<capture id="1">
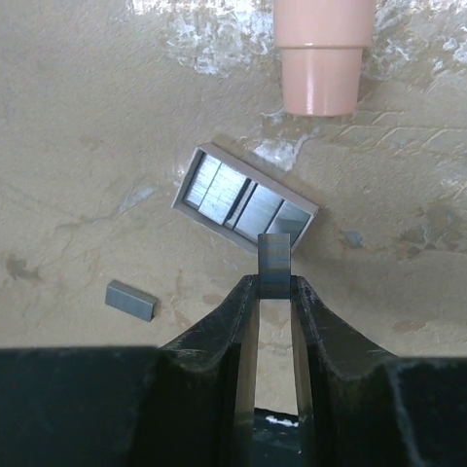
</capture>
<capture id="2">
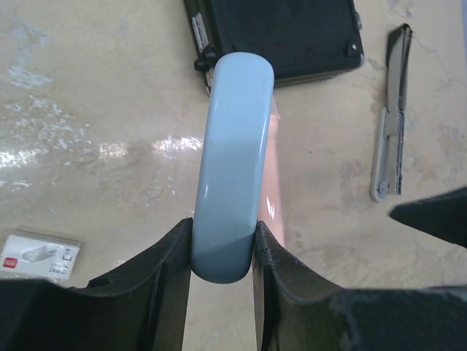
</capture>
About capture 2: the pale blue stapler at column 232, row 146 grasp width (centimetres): 3
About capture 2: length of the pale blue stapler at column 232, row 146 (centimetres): 10
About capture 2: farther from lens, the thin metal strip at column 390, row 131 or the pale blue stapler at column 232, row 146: thin metal strip
